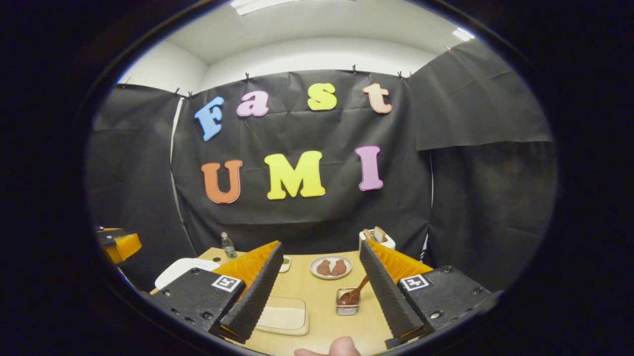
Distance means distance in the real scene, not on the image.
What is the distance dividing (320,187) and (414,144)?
79.9 centimetres

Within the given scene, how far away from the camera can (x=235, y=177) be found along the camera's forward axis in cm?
93.6

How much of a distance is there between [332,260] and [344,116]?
40.32 inches

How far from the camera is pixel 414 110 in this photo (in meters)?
1.025

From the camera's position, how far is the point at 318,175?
0.985 meters

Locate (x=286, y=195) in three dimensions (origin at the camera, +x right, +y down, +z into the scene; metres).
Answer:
(-0.197, 0.096, 0.968)

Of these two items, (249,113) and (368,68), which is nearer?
(249,113)

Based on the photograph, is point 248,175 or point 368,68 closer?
point 248,175

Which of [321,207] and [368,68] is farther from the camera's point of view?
[368,68]

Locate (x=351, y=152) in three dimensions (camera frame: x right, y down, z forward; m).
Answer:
(0.216, -0.216, 1.002)

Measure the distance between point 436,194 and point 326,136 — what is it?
2.933 ft

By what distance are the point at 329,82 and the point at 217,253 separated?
161.3 cm

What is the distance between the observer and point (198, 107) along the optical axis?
87.5cm

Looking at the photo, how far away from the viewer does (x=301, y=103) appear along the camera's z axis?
3.298 ft

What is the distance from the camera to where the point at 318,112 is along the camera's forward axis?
1.004 meters

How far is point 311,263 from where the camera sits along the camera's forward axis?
2.265ft

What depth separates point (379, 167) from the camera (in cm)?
98.6
